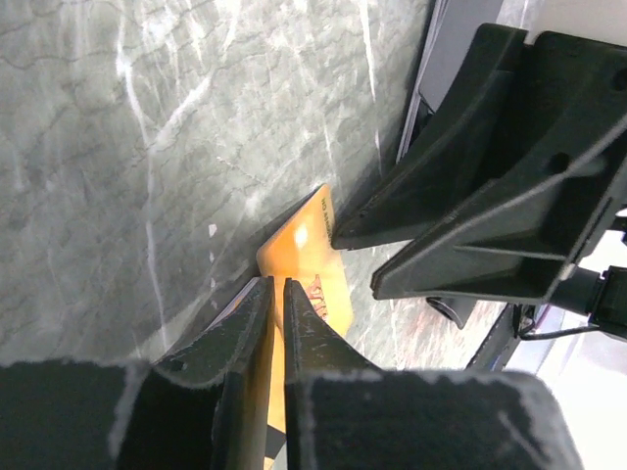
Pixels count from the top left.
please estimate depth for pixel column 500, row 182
Approx. 162 mm
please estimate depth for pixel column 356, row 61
Approx. 180 mm
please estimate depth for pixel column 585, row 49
Approx. 166 mm
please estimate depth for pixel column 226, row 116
Approx. 138 mm
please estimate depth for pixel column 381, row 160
Approx. 216 mm
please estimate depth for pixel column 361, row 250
Approx. 226 mm
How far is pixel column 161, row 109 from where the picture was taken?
Approx. 120 mm
